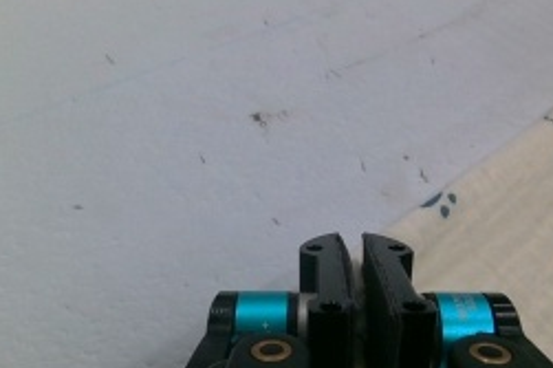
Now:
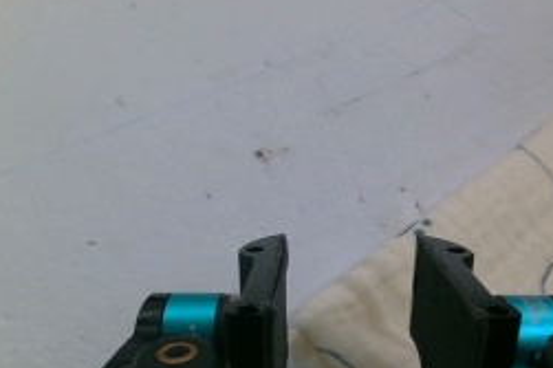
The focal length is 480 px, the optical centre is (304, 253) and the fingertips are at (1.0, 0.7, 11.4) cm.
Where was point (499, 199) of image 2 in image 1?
[521, 178]
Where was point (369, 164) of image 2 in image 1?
[371, 130]
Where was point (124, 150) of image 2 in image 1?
[113, 110]
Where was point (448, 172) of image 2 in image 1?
[454, 141]
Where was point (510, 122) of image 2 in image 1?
[522, 90]
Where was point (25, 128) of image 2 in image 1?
[6, 84]
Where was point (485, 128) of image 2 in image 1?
[496, 97]
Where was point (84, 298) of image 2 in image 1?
[70, 265]
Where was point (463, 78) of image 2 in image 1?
[472, 42]
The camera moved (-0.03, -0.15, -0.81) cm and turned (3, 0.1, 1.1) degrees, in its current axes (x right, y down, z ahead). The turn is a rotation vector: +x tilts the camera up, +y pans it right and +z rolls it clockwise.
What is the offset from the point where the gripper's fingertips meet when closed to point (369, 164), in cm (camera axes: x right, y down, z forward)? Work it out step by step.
In image 1: (371, 130)
Lens distortion: small
Without the rotation = (371, 130) rotated by (-3, -0.1, -1.1) degrees = (367, 155)
Shift in y = 155 − 164 = -9 px, too small to triangulate
Depth by eye ≈ 18.0 cm
Right of the camera = (x − centre x) × depth ÷ focal length = (369 − 304) × 18.0 ÷ 480 = 2.4 cm
Down from the camera = (y − centre y) × depth ÷ focal length = (164 − 253) × 18.0 ÷ 480 = -3.3 cm
Offset = (right, down, depth) − fingertips = (2.4, -3.3, 18.0) − (1.0, 0.7, 11.4) = (1.4, -4.0, 6.6) cm
Would closing now pinch that exact spot? no
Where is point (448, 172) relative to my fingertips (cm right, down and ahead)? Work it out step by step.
In image 1: (454, 141)
Lens distortion: small
Without the rotation = (454, 141) rotated by (-3, -0.1, -1.1) degrees = (450, 164)
Shift in y = 164 − 172 = -8 px, too small to triangulate
Depth by eye ≈ 18.4 cm
Right of the camera = (x − centre x) × depth ÷ focal length = (448 − 304) × 18.4 ÷ 480 = 5.5 cm
Down from the camera = (y − centre y) × depth ÷ focal length = (172 − 253) × 18.4 ÷ 480 = -3.1 cm
Offset = (right, down, depth) − fingertips = (5.5, -3.1, 18.4) − (1.0, 0.7, 11.4) = (4.5, -3.8, 7.0) cm
Would closing now pinch that exact spot? no
